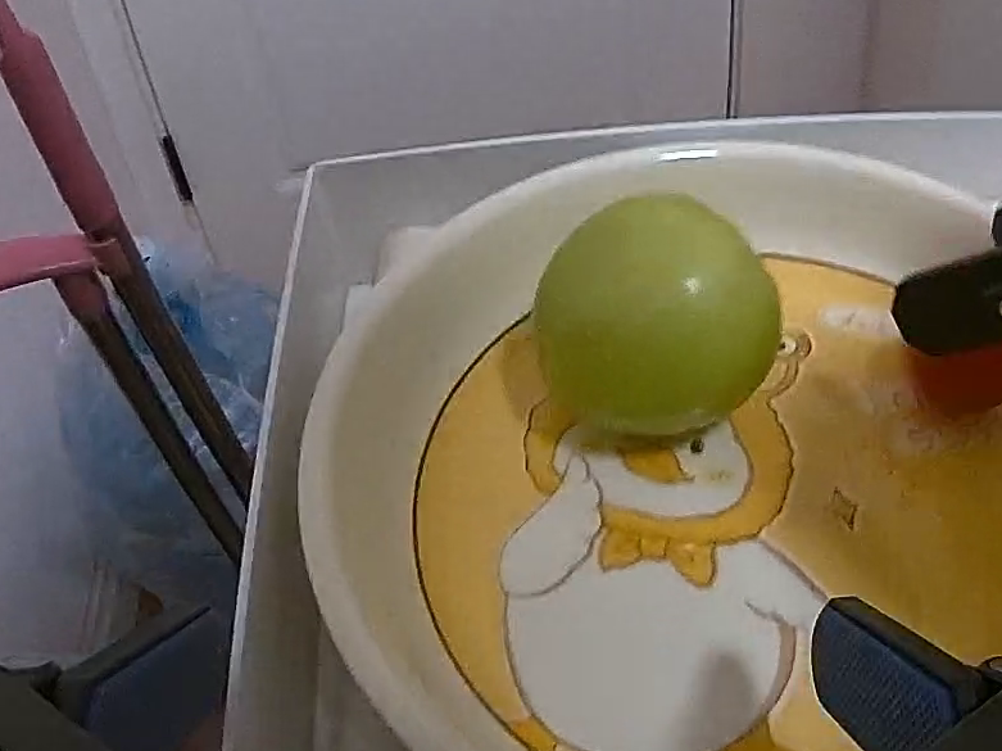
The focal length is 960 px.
In this photo, the way the cream plate near (352, 529) must go, left or right, to reach the green apple near (656, 315) is right.
The photo shows the green apple near (656, 315), relative to the white tray near (275, 529), on the right.
For the green apple near (656, 315) versus the white tray near (275, 529) in the camera frame, the vertical direction is up.
Looking at the image, the green apple near (656, 315) is positioned relative to the cream plate near (352, 529) in this vertical direction: up.
